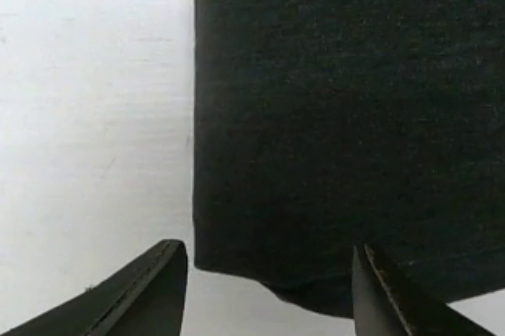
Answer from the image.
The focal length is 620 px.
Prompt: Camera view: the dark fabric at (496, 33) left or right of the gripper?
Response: right

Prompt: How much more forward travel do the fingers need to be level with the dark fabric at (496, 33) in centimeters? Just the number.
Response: 10.0

